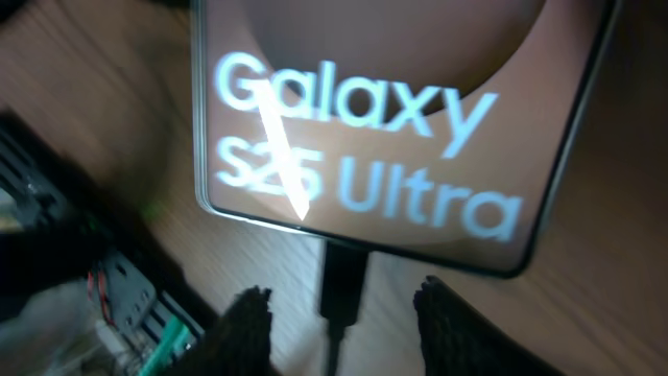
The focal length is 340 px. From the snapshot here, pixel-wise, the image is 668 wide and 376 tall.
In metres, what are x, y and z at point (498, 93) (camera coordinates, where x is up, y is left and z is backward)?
(0.018, -0.032, -0.064)

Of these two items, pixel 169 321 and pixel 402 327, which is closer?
pixel 402 327

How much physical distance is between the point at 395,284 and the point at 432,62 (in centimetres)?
23.5

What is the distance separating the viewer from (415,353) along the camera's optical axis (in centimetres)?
27.4

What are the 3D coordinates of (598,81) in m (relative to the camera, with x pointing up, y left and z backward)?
(0.069, -0.177, -0.222)

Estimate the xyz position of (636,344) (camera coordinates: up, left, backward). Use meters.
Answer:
(-0.107, -0.208, -0.229)

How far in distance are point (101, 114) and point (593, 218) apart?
0.45 m

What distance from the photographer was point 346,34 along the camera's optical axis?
6.7 centimetres

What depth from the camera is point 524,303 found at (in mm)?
247

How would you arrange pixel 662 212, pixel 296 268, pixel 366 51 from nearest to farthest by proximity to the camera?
pixel 366 51
pixel 662 212
pixel 296 268

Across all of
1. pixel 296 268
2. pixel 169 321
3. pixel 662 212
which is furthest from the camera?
pixel 169 321

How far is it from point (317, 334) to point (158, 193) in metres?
0.21

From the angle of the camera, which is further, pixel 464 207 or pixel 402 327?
pixel 402 327

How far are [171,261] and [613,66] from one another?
1.302 feet

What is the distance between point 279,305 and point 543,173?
11.02 inches

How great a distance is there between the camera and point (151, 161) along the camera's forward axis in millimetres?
336

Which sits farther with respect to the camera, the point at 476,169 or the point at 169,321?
the point at 169,321

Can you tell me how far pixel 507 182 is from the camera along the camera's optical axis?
0.07 metres

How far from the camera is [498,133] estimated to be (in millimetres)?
67

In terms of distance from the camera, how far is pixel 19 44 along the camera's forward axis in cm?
37.6

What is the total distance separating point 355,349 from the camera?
11.39 inches

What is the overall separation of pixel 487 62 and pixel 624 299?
25.8 centimetres

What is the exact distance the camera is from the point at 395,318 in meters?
0.28
